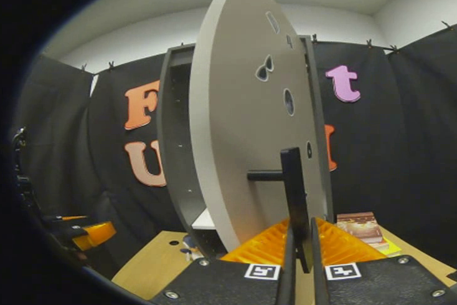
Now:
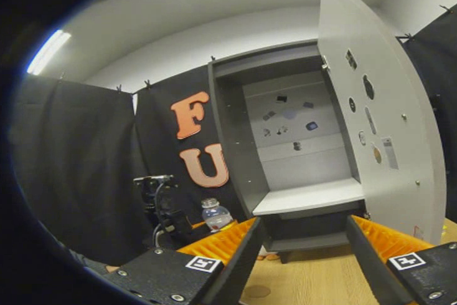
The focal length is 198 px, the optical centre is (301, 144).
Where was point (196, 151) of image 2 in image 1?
[141, 145]
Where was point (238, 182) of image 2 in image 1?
[176, 193]
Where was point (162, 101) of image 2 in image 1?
[119, 86]
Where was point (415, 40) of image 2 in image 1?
[399, 53]
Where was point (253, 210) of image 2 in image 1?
[193, 221]
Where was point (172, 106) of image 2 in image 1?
[127, 93]
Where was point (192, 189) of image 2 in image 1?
[134, 186]
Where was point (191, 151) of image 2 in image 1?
[136, 145]
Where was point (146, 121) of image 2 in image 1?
[99, 106]
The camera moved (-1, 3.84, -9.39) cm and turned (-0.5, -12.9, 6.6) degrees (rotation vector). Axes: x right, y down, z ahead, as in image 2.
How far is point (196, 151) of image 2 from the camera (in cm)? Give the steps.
Same point in image 1: (141, 145)
Lens distortion: too large to triangulate
Estimated depth ~ 109.1 cm
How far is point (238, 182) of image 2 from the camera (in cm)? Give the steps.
Same point in image 1: (176, 193)
Lens distortion: too large to triangulate
Estimated depth ~ 59.3 cm
